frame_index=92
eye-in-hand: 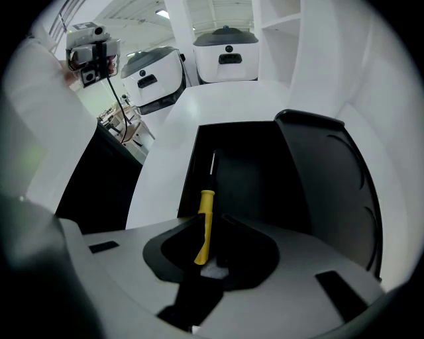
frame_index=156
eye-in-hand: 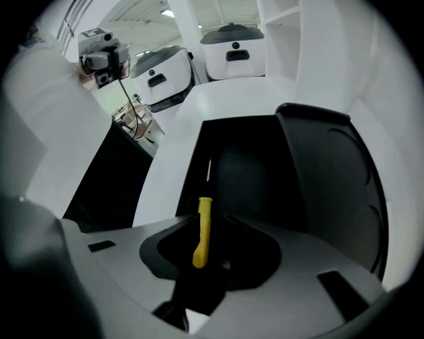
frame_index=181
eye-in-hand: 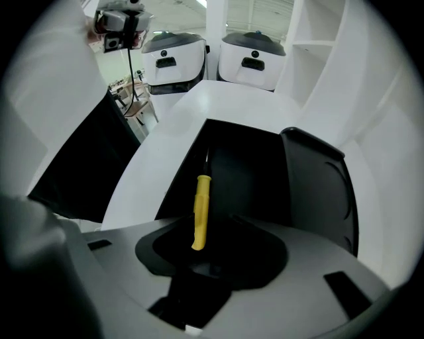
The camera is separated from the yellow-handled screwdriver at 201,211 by 12.1 cm.
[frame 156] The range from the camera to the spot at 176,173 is 18.0 cm.
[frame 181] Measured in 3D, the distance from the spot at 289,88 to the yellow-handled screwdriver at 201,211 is 58.2 cm.
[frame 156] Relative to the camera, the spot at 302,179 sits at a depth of 6.8 cm.
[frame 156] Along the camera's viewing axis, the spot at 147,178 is 19.0 cm out.
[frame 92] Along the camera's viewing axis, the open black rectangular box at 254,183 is 14.1 cm out.
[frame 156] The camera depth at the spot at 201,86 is 38.5 cm.
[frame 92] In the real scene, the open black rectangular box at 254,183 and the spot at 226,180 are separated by 4.3 cm, point to point.
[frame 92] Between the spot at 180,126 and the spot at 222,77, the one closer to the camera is the spot at 180,126.
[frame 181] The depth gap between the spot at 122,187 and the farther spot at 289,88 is 17.9 cm.
